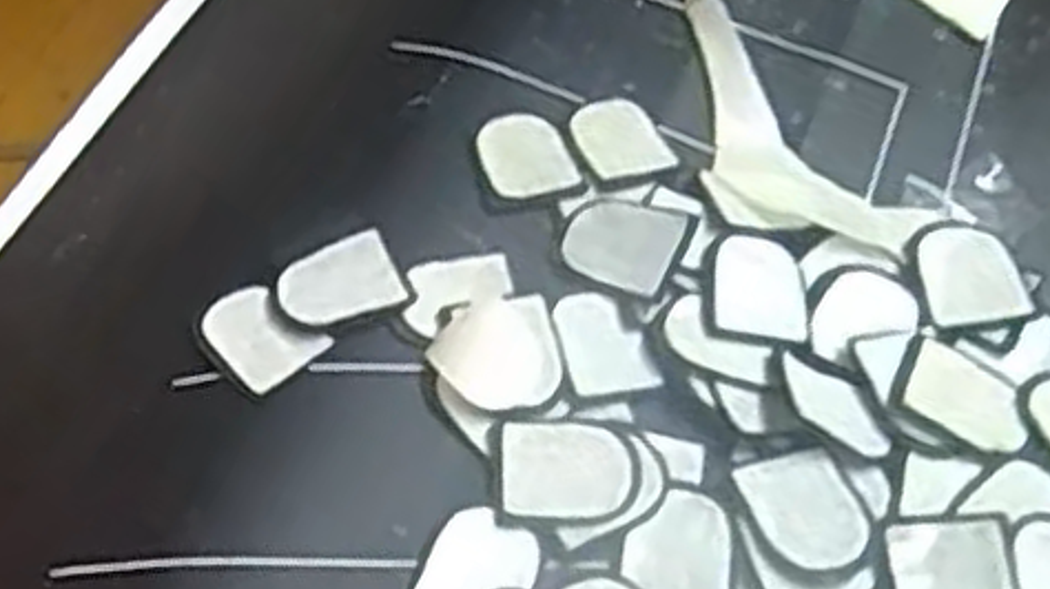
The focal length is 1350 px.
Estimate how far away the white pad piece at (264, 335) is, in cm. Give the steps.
Endpoints: (213, 302), (302, 371)
Actual size ≈ 2.9 cm
Apparent size = √((302 - 213)² + (371 - 302)²) = 113 px
Distance = focal length × actual size / apparent size = 1350 × 2.9 / 113 = 34.6 cm
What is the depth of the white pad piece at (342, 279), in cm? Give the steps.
Endpoints: (278, 309), (394, 262)
Actual size ≈ 3.3 cm
Apparent size = √((394 - 278)² + (309 - 262)²) = 125 px
Distance = focal length × actual size / apparent size = 1350 × 3.3 / 125 = 35.6 cm
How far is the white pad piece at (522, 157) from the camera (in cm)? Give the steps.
Endpoints: (476, 158), (574, 159)
Actual size ≈ 2.7 cm
Apparent size = √((574 - 476)² + (159 - 158)²) = 98 px
Distance = focal length × actual size / apparent size = 1350 × 2.7 / 98 = 37.2 cm
